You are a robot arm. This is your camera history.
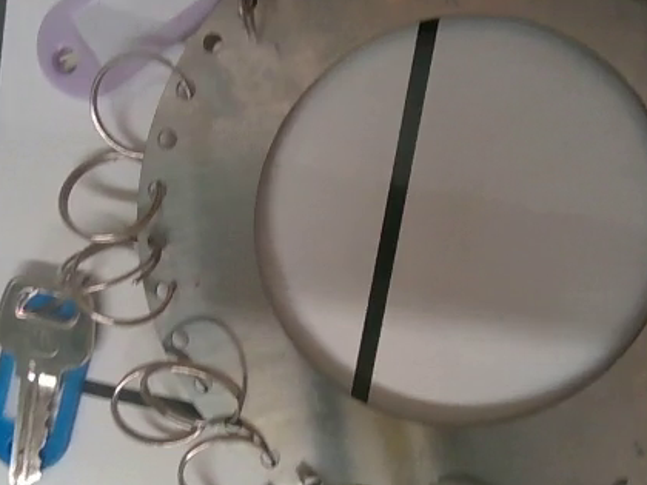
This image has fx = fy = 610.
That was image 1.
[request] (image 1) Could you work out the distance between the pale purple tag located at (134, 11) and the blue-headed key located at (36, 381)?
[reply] 9.1cm
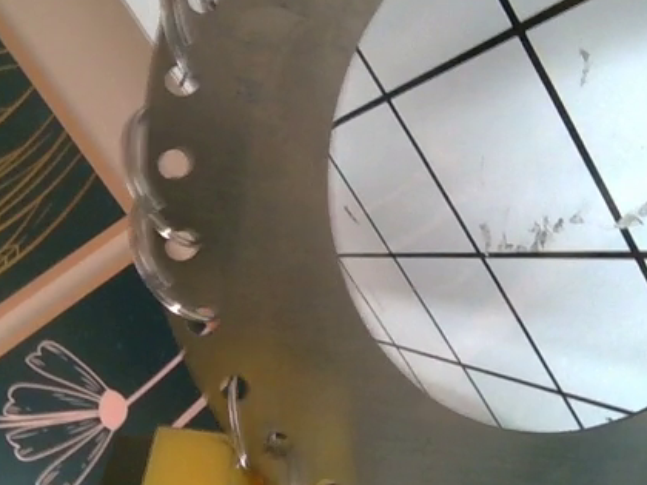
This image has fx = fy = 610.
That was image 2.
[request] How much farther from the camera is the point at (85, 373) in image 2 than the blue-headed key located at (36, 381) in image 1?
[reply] 46.4cm
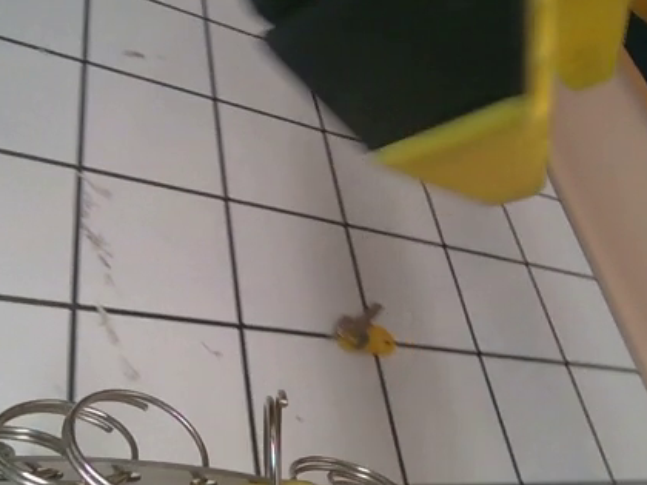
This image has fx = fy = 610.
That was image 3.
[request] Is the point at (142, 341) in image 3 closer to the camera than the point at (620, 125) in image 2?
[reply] no
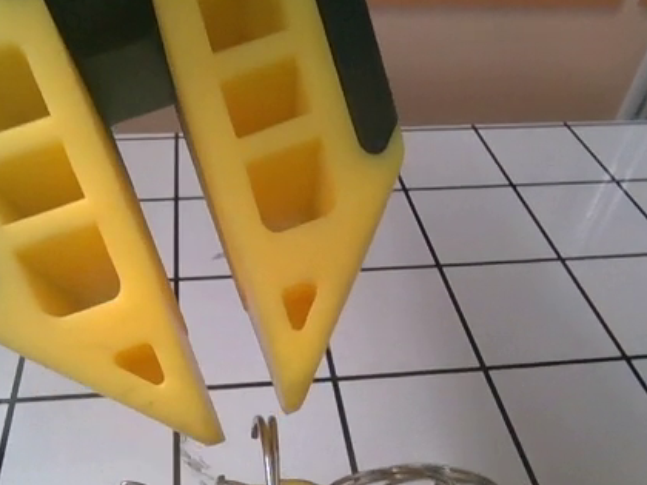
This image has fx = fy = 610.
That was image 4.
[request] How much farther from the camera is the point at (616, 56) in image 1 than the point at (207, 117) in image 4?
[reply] 5.5cm
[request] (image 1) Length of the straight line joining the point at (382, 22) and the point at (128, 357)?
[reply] 9.5cm
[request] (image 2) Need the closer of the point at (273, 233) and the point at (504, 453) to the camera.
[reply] the point at (273, 233)
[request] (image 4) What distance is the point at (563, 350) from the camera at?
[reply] 42.4cm
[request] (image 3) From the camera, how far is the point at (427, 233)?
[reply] 52.3cm
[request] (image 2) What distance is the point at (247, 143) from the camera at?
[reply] 9.9cm
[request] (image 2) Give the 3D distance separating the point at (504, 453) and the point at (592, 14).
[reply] 14.8cm
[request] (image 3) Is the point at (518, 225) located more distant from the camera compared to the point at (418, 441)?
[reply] yes
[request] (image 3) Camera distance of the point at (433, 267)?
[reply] 50.0cm
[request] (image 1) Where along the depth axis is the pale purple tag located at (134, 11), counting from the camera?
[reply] 13.9cm
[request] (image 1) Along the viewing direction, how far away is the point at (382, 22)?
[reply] 13.6cm
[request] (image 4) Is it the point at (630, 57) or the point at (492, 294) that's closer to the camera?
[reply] the point at (492, 294)
